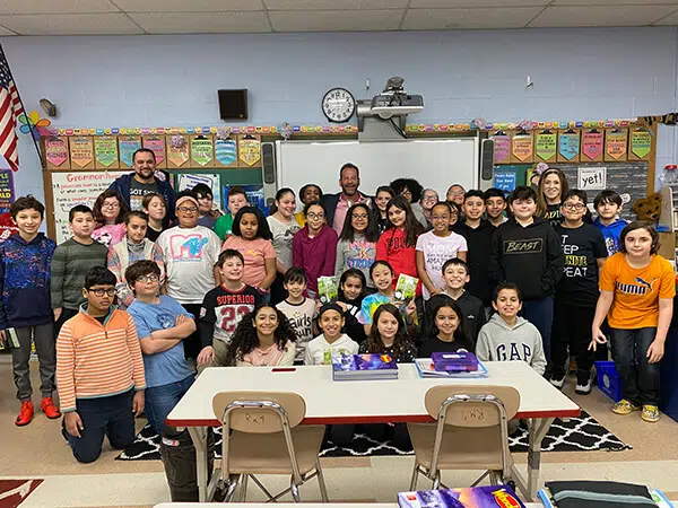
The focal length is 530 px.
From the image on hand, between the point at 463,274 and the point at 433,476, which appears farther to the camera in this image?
the point at 463,274

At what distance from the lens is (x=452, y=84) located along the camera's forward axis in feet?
17.7

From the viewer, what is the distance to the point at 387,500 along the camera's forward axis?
2.64m

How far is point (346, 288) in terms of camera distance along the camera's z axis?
140 inches

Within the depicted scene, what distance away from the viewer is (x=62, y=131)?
5.33m

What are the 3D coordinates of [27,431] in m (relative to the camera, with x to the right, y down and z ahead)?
(-2.10, 1.20, 3.60)

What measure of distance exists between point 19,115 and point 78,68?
2.44ft

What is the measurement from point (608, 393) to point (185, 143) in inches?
172

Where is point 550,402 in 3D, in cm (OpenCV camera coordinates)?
(87, 61, 220)

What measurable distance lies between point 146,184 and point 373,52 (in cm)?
261

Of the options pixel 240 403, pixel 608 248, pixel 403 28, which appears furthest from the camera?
pixel 403 28

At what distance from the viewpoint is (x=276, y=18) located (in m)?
4.83

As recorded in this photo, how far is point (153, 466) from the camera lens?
3.05m

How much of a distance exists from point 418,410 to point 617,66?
482 cm

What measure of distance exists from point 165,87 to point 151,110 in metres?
0.26

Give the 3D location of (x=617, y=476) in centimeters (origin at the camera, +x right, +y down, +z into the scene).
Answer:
(148, 119, 284)

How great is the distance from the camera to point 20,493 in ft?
9.14

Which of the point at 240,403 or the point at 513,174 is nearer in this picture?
the point at 240,403

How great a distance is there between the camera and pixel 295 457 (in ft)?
7.12

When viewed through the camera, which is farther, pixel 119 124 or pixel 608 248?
pixel 119 124

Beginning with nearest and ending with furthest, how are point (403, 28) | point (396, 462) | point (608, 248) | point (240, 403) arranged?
point (240, 403) < point (396, 462) < point (608, 248) < point (403, 28)

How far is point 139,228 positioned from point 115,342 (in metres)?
0.85

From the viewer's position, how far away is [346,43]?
210 inches
